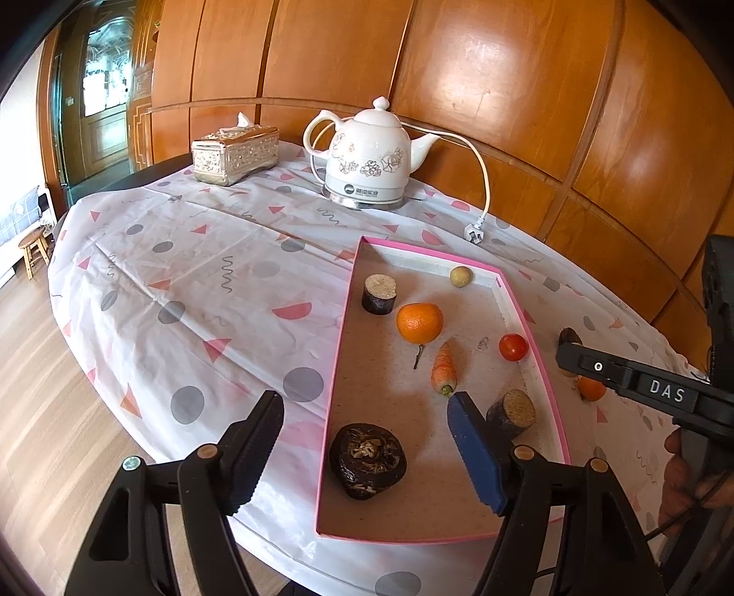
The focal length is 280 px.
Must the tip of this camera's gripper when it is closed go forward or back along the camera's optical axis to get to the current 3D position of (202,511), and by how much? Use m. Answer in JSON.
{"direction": "back", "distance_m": 0.083}

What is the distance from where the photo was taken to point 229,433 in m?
0.08

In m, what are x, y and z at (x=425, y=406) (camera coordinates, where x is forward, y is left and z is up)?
(0.210, -0.048, -0.068)

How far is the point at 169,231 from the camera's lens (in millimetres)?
328

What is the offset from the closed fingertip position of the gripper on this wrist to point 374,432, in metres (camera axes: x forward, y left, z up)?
(0.035, -0.007, -0.036)

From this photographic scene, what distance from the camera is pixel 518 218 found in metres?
0.48

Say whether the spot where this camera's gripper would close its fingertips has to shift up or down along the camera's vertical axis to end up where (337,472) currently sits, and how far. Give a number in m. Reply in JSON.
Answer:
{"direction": "down", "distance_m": 0.055}

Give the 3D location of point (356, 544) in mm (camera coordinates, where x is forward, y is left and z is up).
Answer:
(137, 5, -142)

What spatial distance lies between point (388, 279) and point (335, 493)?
19.6cm

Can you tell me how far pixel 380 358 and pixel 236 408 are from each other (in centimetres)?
12.3

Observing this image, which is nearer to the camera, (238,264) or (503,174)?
(238,264)

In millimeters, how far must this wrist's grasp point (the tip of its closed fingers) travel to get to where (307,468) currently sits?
81

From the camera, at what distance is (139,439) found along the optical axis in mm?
170

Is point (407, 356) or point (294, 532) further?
point (407, 356)

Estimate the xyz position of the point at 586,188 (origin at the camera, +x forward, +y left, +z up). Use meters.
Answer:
(0.367, -0.422, 0.249)

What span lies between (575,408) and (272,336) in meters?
0.33

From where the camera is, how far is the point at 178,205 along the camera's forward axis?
0.39 metres

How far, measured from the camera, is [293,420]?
0.19m

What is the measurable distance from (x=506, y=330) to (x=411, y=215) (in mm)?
272

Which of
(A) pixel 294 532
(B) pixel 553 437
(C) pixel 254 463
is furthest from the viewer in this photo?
(B) pixel 553 437

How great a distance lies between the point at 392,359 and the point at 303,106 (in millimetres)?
650

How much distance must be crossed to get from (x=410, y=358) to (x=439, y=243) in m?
0.22

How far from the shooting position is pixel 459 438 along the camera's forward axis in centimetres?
9.9

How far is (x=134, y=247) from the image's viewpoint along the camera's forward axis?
0.29m

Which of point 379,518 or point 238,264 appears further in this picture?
point 238,264

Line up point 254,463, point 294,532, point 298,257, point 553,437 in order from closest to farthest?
point 254,463
point 294,532
point 553,437
point 298,257

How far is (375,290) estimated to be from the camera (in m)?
0.26
